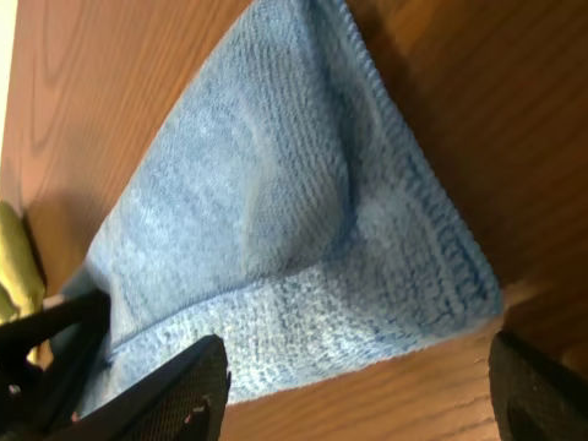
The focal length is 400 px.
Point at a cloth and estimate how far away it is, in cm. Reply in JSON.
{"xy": [284, 243], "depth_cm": 11.9}
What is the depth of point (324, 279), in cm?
11.8
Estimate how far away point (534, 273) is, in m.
0.087
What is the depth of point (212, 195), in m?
0.145
